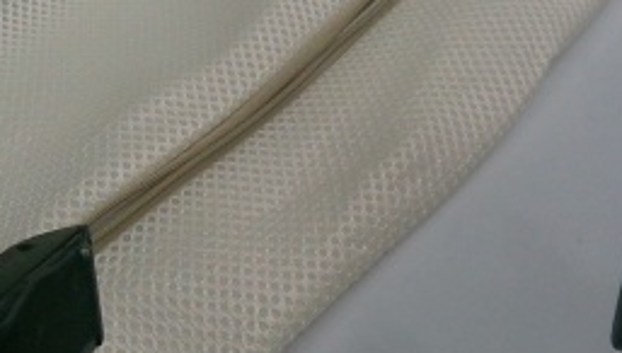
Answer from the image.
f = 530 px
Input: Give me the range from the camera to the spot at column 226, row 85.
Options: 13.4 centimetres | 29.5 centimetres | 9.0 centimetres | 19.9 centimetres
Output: 19.9 centimetres
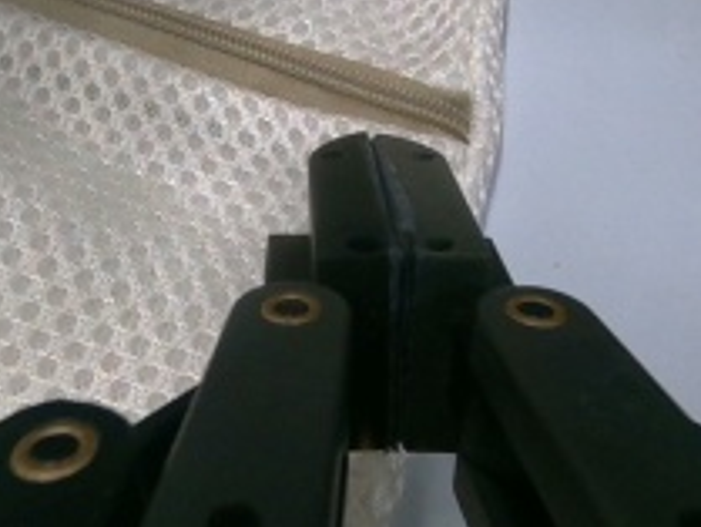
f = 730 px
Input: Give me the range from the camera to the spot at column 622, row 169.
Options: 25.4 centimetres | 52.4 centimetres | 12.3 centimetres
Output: 12.3 centimetres
